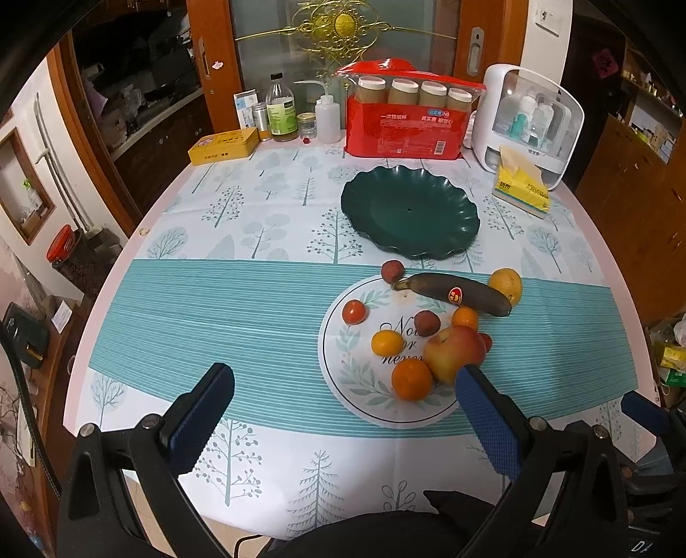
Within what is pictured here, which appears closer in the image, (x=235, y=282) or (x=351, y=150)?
(x=235, y=282)

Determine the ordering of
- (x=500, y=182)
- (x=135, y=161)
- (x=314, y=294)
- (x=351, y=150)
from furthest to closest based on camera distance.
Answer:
1. (x=135, y=161)
2. (x=351, y=150)
3. (x=500, y=182)
4. (x=314, y=294)

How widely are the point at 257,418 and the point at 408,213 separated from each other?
15.18 inches

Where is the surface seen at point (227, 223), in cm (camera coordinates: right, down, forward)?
(-20.7, -12.2, 43.6)

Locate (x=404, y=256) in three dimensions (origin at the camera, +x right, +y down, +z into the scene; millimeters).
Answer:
(94, -53, 386)

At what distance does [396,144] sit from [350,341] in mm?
454

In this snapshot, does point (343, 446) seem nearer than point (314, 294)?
Yes

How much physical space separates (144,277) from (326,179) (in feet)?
1.31

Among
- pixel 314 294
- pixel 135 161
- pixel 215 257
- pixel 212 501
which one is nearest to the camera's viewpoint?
pixel 212 501

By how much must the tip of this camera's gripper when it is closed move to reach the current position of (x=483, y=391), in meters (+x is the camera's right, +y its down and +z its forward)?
(0.053, 0.002, -0.048)

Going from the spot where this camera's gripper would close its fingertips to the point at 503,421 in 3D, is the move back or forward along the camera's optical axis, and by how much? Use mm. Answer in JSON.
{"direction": "back", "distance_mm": 64}

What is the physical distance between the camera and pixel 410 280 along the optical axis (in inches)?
13.36

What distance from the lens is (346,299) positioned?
0.34 metres

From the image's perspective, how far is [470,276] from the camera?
364mm

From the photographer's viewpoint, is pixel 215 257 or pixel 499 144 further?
pixel 499 144

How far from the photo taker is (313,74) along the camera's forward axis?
1.803 feet

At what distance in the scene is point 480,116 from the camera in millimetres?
470

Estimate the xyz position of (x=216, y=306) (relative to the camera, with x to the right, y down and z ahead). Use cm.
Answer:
(-17.6, 2.1, 34.2)

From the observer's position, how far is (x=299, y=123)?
0.59m

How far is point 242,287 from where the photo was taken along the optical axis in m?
0.36

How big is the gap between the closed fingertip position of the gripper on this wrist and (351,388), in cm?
16.8

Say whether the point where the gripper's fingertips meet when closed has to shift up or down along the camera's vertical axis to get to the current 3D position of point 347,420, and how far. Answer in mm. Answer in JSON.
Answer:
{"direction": "down", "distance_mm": 104}

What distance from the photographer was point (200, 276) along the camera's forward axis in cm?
37.2

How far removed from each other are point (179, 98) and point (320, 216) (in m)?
1.86

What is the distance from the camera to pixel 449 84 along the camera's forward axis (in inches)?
15.71

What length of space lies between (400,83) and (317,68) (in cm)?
30.4

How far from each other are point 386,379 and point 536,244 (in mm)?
395
